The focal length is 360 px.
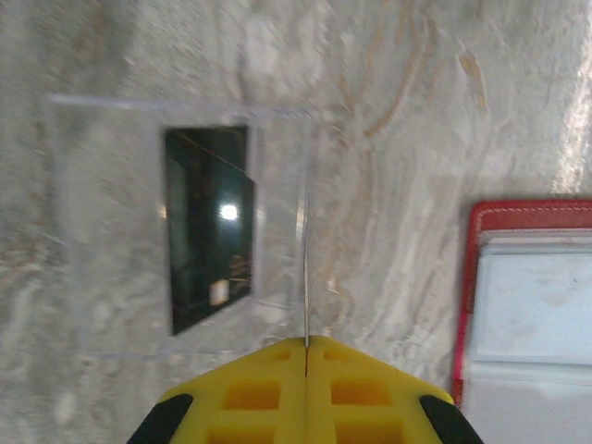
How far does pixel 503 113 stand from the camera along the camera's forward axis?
0.154 m

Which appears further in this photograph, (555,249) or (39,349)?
(39,349)

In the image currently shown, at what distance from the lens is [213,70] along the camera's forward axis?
167 mm

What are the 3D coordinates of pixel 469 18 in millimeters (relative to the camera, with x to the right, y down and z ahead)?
(68, -82, 145)

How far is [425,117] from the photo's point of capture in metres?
0.159

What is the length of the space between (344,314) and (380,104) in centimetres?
10.8

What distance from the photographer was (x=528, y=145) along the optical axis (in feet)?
0.513

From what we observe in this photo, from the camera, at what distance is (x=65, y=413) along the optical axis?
0.256 metres

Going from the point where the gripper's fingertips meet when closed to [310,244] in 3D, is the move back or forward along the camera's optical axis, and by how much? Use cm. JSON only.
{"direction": "forward", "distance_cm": 9.3}

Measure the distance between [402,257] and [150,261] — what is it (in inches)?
5.42

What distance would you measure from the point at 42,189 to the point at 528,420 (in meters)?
0.294

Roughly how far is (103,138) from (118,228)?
0.049 meters

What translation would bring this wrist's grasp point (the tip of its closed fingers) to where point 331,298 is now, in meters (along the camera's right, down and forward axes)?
(0.015, 0.005, 0.101)

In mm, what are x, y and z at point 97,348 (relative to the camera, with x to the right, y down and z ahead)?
(-130, 81, 231)

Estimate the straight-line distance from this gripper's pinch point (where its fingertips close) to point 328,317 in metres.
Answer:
0.107

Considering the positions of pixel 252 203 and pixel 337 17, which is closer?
pixel 337 17

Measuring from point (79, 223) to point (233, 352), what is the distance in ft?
0.379

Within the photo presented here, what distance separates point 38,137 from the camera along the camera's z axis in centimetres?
19.1

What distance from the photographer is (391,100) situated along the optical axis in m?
0.159

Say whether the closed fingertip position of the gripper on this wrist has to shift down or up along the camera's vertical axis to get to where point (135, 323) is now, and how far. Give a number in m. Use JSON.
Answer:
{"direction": "down", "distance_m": 0.026}

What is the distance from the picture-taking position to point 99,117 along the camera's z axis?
182 mm

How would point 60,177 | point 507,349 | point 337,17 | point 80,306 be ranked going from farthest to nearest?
1. point 80,306
2. point 60,177
3. point 507,349
4. point 337,17

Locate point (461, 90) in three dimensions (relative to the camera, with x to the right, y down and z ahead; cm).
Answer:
(6.8, -5.6, 15.4)

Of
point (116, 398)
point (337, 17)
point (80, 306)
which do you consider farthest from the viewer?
point (116, 398)

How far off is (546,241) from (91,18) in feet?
0.760

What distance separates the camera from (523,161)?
15.9 centimetres
